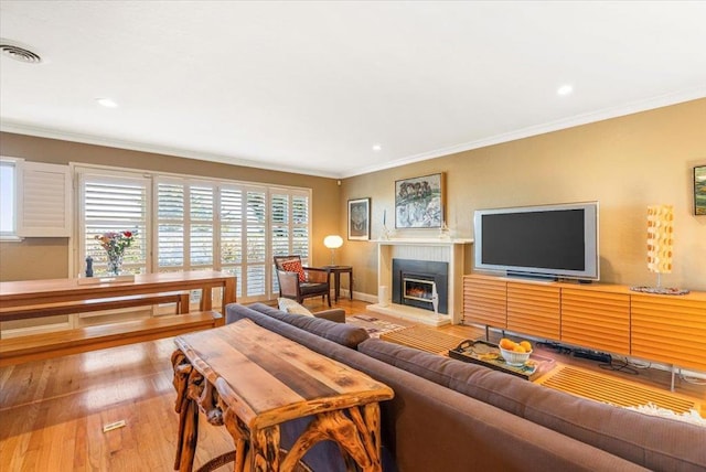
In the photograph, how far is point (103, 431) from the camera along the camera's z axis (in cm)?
204

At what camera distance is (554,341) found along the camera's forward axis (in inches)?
131

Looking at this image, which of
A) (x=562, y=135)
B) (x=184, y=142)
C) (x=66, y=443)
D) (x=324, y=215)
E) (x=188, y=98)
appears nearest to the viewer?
(x=66, y=443)

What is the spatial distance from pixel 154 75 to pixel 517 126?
3.66m

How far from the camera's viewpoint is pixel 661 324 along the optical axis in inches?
102

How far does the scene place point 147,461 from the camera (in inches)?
70.4

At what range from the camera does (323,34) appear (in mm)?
2041

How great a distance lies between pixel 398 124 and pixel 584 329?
9.04 feet

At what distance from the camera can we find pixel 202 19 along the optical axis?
1902 mm

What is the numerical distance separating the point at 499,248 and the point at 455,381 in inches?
127

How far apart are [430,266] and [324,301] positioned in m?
2.07

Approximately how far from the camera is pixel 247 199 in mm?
5586

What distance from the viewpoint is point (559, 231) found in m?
3.41

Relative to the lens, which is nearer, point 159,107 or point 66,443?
point 66,443

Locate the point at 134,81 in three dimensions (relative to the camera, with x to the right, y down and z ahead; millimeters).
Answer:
(-1782, -1261, 2658)

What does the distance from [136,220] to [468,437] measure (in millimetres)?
4993

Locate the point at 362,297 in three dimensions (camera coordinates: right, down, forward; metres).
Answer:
(0.18, 1.16, 6.20)

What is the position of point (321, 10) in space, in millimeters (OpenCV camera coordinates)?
(-175, -1257, 1819)

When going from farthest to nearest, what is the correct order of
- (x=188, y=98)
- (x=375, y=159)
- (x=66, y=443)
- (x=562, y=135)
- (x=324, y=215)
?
(x=324, y=215) → (x=375, y=159) → (x=562, y=135) → (x=188, y=98) → (x=66, y=443)

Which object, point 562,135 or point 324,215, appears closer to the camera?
point 562,135

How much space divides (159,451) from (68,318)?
3288 millimetres

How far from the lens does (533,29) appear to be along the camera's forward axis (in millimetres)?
1988

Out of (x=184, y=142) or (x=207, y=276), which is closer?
(x=207, y=276)
